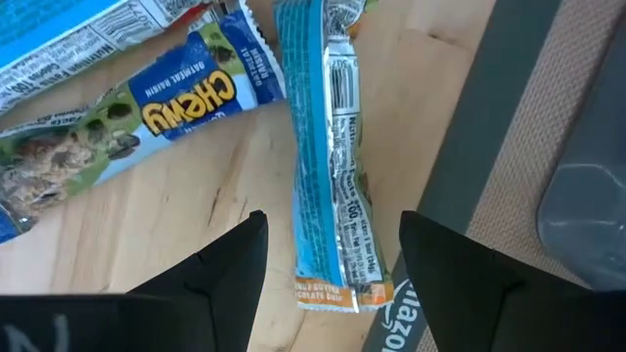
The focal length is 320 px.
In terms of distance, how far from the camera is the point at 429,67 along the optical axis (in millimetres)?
129

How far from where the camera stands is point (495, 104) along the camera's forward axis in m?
0.132

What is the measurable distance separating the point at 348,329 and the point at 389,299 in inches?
1.18

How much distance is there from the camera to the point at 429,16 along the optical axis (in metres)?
0.126

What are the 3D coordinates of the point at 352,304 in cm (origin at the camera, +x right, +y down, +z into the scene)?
(1.7, 5.4, 13.2)

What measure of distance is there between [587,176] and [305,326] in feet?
0.462

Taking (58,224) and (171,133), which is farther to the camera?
(58,224)

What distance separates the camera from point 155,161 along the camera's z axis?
0.134 meters

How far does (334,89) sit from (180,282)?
74 millimetres

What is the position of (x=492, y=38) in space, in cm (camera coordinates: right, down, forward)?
(7.3, -5.4, 12.7)

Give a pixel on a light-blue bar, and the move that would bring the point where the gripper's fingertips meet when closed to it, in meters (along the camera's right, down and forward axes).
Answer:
(333, 167), offset (-0.003, -0.021, 0.002)

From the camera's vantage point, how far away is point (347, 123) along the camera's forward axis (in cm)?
11.1

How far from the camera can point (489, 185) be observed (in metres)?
0.138

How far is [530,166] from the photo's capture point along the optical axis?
13.7 centimetres

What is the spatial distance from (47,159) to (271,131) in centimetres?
8.1

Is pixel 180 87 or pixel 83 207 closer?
pixel 180 87

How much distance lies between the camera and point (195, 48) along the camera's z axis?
11.0 cm
